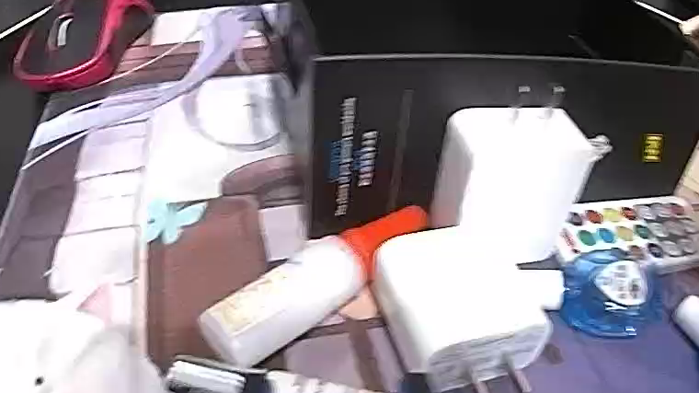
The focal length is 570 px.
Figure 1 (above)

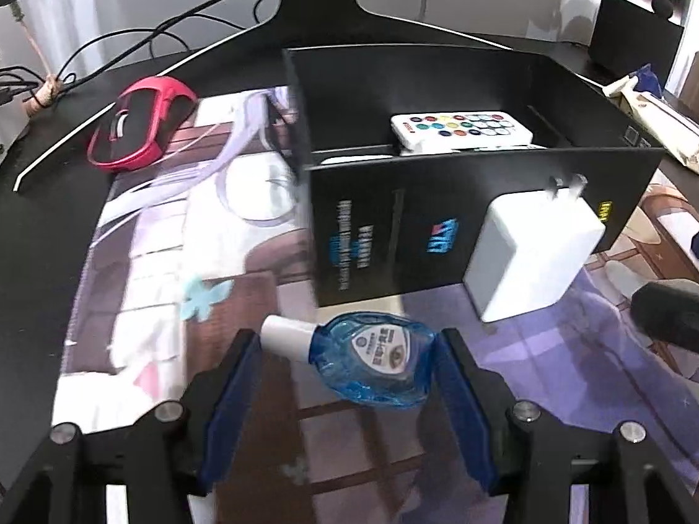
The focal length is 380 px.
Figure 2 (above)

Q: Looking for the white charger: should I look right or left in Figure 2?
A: right
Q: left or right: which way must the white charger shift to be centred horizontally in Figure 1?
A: left
